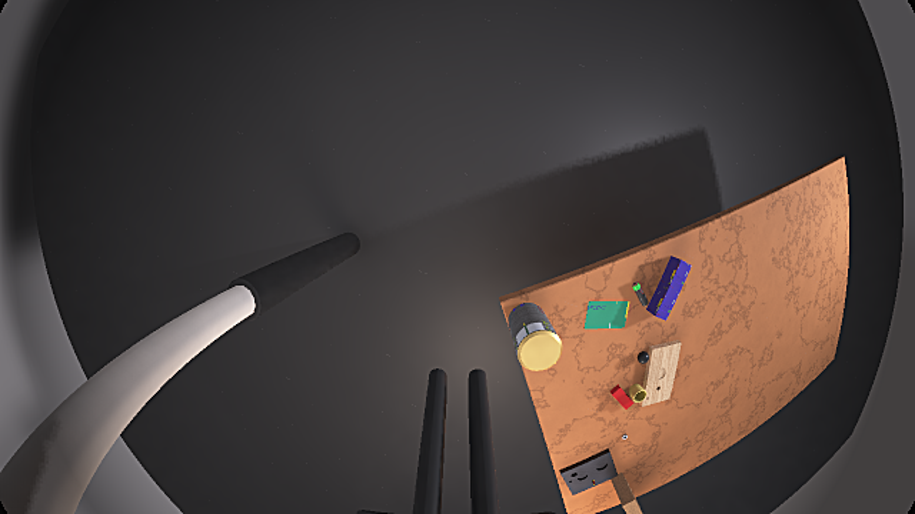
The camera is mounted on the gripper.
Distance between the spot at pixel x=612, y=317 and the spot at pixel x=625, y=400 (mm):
203
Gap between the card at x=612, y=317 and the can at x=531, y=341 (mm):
79
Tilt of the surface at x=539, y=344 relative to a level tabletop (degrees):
0
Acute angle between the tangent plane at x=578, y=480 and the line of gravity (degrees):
87
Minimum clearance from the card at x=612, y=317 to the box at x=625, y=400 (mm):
132
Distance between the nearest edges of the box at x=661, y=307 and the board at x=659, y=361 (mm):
70
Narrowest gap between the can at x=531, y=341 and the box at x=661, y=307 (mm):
207
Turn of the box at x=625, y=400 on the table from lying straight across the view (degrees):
46
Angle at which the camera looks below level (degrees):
78
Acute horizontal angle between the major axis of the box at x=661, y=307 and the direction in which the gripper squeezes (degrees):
69
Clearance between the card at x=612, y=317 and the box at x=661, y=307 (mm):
42
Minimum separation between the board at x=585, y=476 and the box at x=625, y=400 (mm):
131
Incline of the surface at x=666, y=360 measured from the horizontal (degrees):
1
